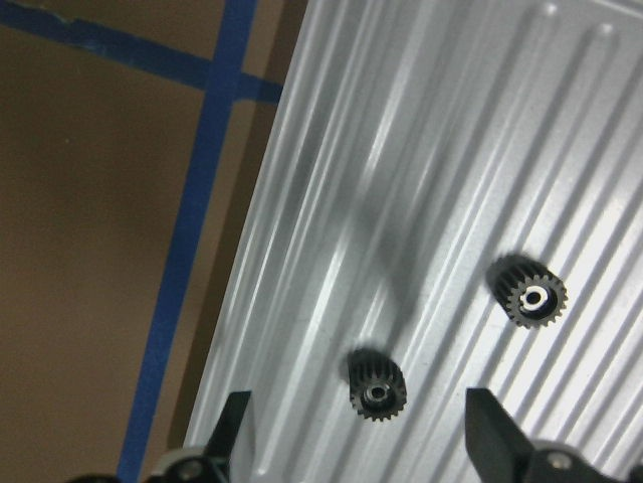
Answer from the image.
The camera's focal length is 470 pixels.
* **nearer the camera, the surface at (72,217) or the surface at (484,46):** surface at (484,46)
* **depth at the surface at (530,420) (centimeters):** 18.8
* **the surface at (530,420) / the surface at (516,250) distance (centimeters):** 7.3
* **Euclidean the surface at (394,271)–the surface at (72,217) (centimeters):** 12.0
* **est. distance the surface at (617,100) to the surface at (484,46) (centimeters):** 4.7
* **the surface at (516,250) camera range (centimeters):** 16.7
